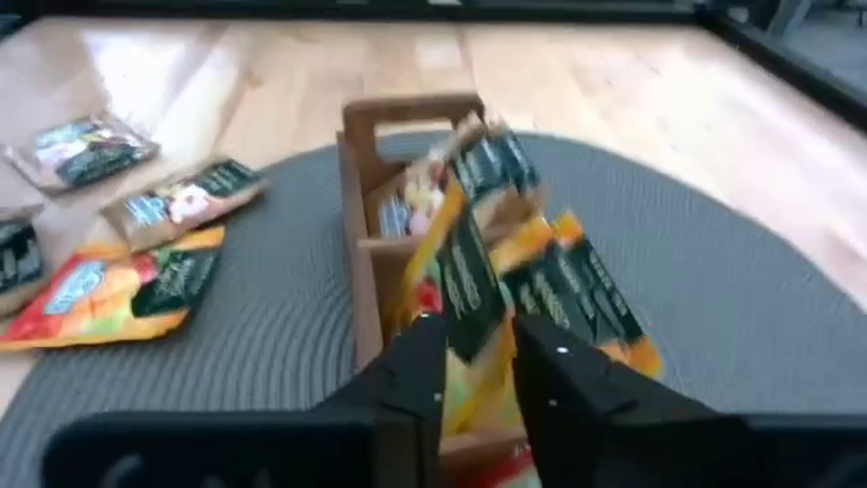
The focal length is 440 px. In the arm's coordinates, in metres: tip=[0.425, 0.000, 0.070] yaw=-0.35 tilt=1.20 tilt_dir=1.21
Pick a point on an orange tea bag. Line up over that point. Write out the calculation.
Orange tea bag: pixel (466, 293)
Going straight down, the gripper lands at: (474, 356)
Error right in the image ~ -0.001 m
Error up in the image ~ 0.020 m
Image right, in the arm's axes = (cos(yaw), sin(yaw)) = (cos(-0.35), sin(-0.35)) = (0.939, -0.343)
Image up, in the arm's axes = (-sin(yaw), cos(yaw)) = (0.343, 0.939)
Move = error right * image right + error up * image up = -0.001 * (0.939, -0.343) + 0.020 * (0.343, 0.939) = (0.006, 0.019) m
Goal = tip + move = (0.425, 0.000) + (0.006, 0.019) = (0.431, 0.019) m
Length of the move = sqrt(0.006**2 + 0.019**2) = 0.01992 m
Lined up already (within 0.02 m)? 0.01992 < 0.02, so yes
